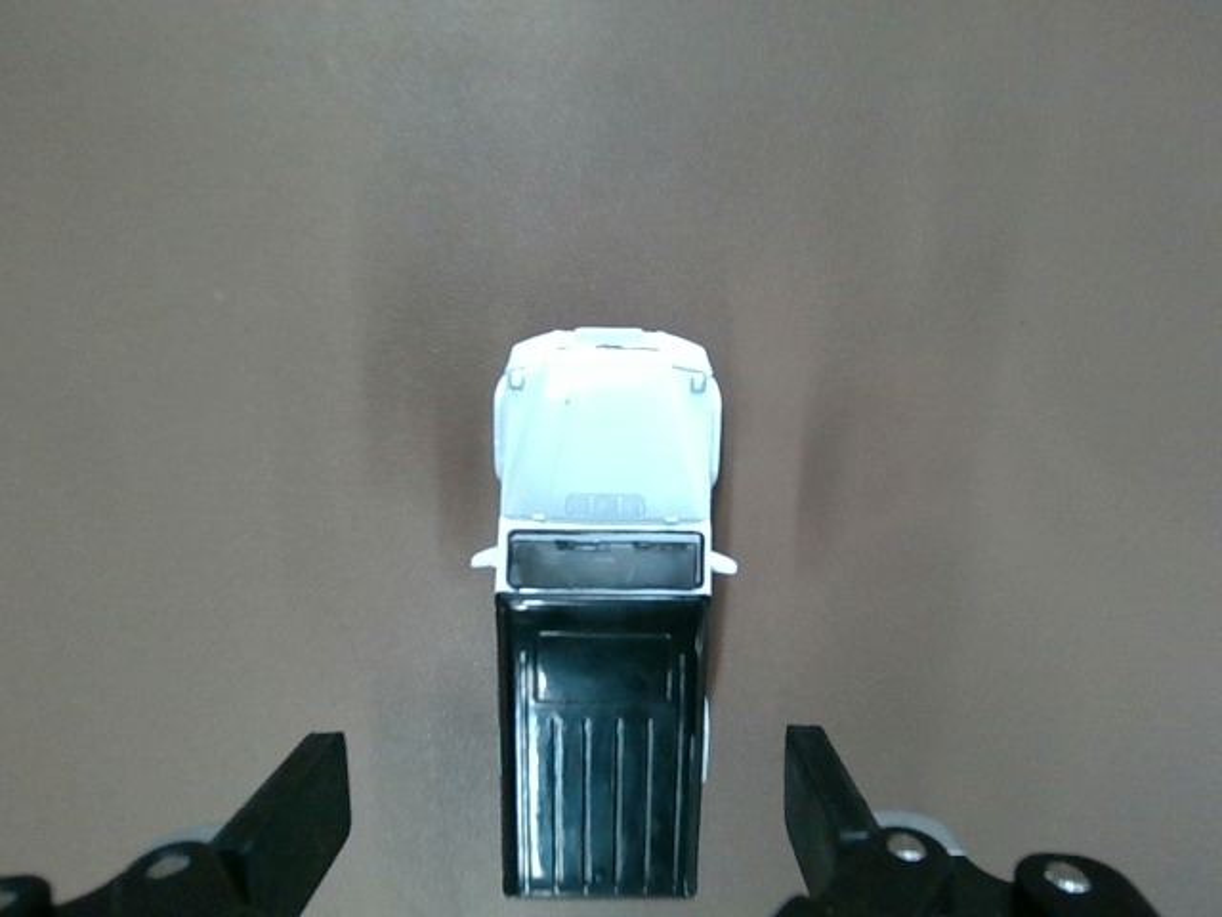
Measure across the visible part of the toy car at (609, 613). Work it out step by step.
Actual size ≈ 4.3 cm
Edges: (497, 613), (707, 613)
Size in the image = 707 − 497 = 210 px
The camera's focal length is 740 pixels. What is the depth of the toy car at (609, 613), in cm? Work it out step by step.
Depth = focal length × actual size / size in the image = 740 × 4.3 / 210 = 15.2 cm
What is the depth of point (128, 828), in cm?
21.2
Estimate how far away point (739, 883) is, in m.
0.22
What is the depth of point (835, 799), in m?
0.12
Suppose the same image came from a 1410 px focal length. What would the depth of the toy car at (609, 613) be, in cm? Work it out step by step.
Depth = focal length × actual size / size in the image = 1410 × 4.3 / 210 = 28.9 cm
